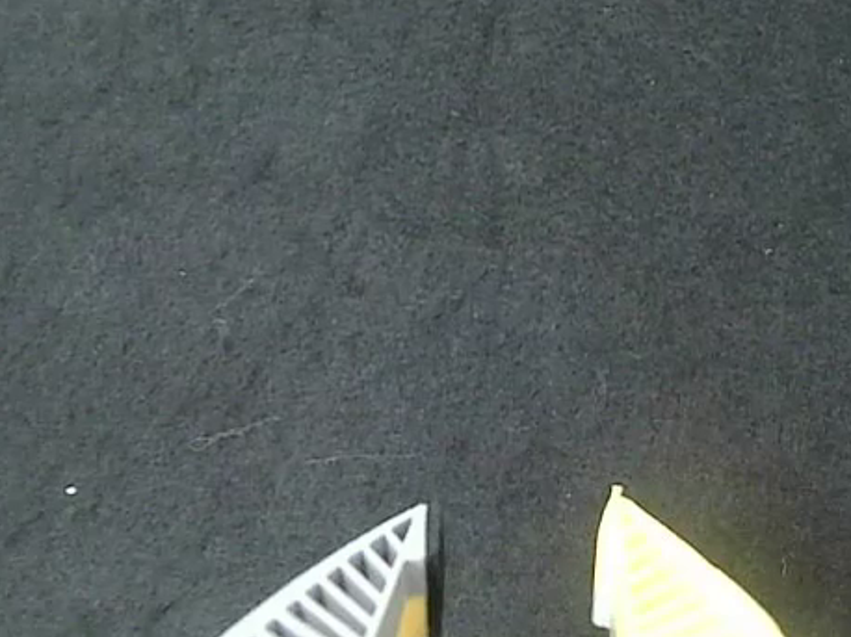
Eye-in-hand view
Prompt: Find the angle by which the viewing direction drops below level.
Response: 63°

